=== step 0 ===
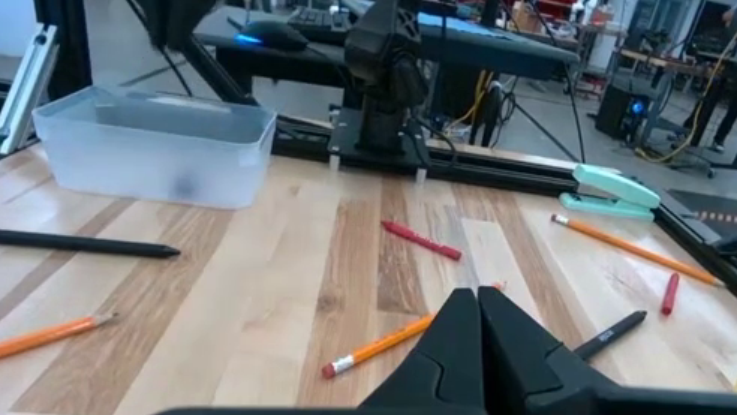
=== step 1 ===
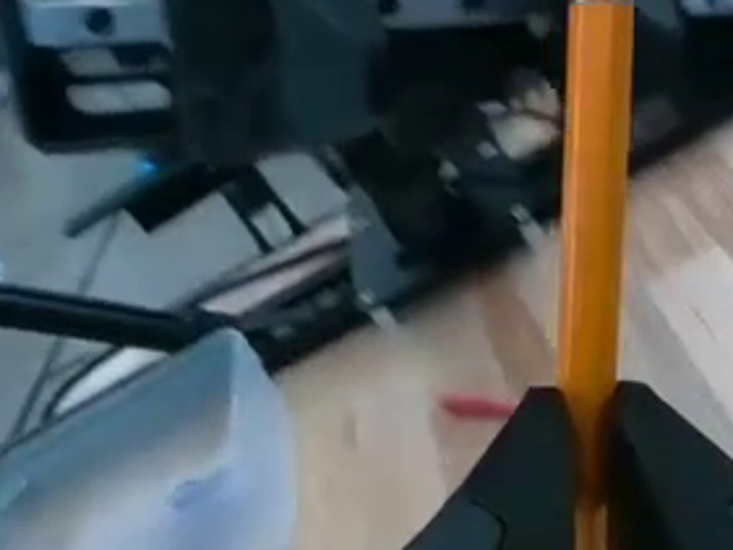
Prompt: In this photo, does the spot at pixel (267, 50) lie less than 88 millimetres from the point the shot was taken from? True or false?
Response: false

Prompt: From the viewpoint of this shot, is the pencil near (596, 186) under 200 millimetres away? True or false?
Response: true

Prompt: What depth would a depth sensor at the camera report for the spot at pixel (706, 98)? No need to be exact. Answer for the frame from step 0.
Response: 3601 millimetres

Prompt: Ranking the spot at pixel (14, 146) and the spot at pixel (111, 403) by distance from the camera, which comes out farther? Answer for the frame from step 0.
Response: the spot at pixel (14, 146)

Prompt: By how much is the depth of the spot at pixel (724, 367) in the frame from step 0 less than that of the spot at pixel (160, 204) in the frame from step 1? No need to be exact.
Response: 555 millimetres

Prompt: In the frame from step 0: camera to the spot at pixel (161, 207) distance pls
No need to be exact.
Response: 457 millimetres

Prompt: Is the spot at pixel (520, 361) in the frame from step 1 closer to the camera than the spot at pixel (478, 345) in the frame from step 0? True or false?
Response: false

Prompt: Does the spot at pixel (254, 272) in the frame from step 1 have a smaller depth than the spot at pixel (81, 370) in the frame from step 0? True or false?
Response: false

